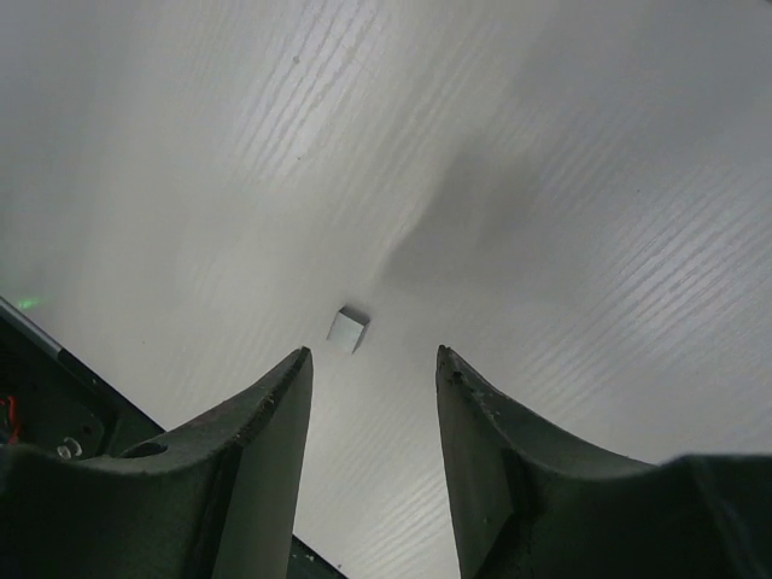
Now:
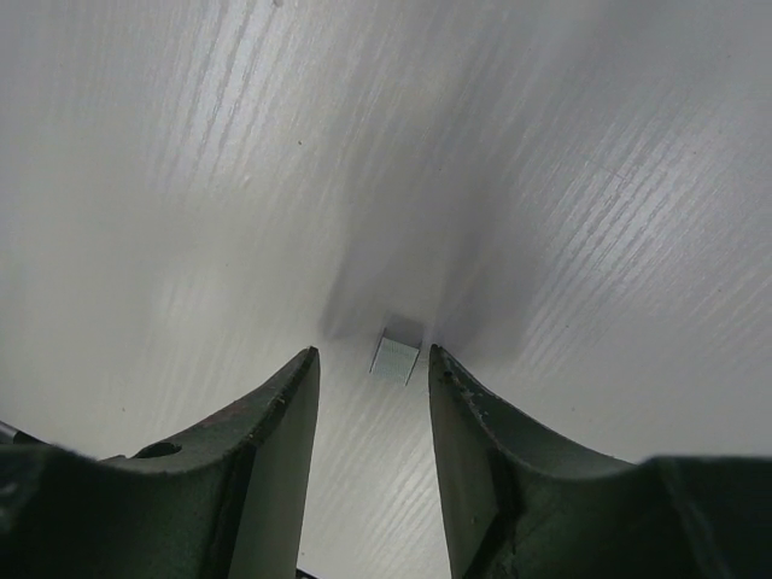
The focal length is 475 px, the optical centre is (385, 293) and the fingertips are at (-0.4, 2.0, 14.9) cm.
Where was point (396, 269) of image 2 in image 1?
[353, 261]
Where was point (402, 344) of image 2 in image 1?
[351, 319]
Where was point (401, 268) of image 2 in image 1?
[357, 261]
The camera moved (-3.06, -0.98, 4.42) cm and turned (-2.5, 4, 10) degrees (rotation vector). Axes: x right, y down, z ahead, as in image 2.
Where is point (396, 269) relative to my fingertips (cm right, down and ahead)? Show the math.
Match in image 1: (353, 261)
Lens distortion: small
Without the rotation = (353, 261) rotated by (2.5, -4, -10) degrees = (312, 249)
Disparity in x = 312 - 396 = -84 px
Pixels from centre = 312 - 385 = -73 px
Depth = (focal length * move right - pixels from centre * move ahead) / disparity = (475 * (-3.06) - (-73) * 4.42) / (-84) = (-1453.5 - (-322.66)) / (-84) = -1130.84 / (-84) = 13.5 cm
Right of the camera = (x - centre x) * depth / focal length = (396 - 385) * 13.5 / 475 = 0.3 cm
Down from the camera = (y - centre y) * depth / focal length = (269 - 293) * 13.5 / 475 = -0.7 cm
Offset = (right, down, depth) - fingertips = (0.3, -0.7, 13.5) - (-0.4, 2.0, 14.9) = (0.7, -2.7, -1.4) cm
If I closed now, would that point be between the fingertips? no
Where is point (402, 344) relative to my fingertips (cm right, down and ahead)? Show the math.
Match in image 1: (351, 319)
Lens distortion: small
Without the rotation = (351, 319) rotated by (2.5, -4, -10) degrees = (321, 307)
Disparity in x = 321 - 402 = -81 px
Pixels from centre = 321 - 385 = -64 px
Depth = (focal length * move right - pixels from centre * move ahead) / disparity = (475 * (-3.06) - (-64) * 4.42) / (-81) = (-1453.5 - (-282.88)) / (-81) = -1170.62 / (-81) = 14.5 cm
Right of the camera = (x - centre x) * depth / focal length = (402 - 385) * 14.5 / 475 = 0.5 cm
Down from the camera = (y - centre y) * depth / focal length = (344 - 293) * 14.5 / 475 = 1.6 cm
Offset = (right, down, depth) - fingertips = (0.5, 1.6, 14.5) - (-0.4, 2.0, 14.9) = (0.9, -0.4, -0.4) cm
If I closed now, would that point be between the fingertips? yes
